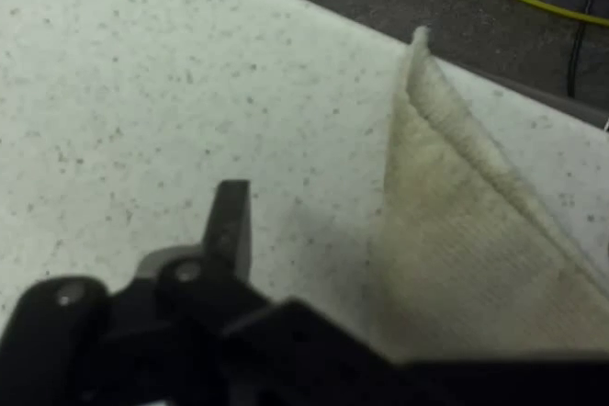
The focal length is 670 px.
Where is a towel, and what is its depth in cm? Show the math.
Pixel: (490, 287)
Endpoints: (372, 332), (541, 205)
Size in the image = √((541 − 372)² + (332 − 205)²) = 211 px
True size ≈ 6.1 cm
Depth = focal length × true size / size in the image = 670 × 6.1 / 211 = 19.4 cm
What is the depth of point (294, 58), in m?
0.191
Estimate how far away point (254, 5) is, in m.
0.190
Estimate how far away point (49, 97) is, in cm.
19.9
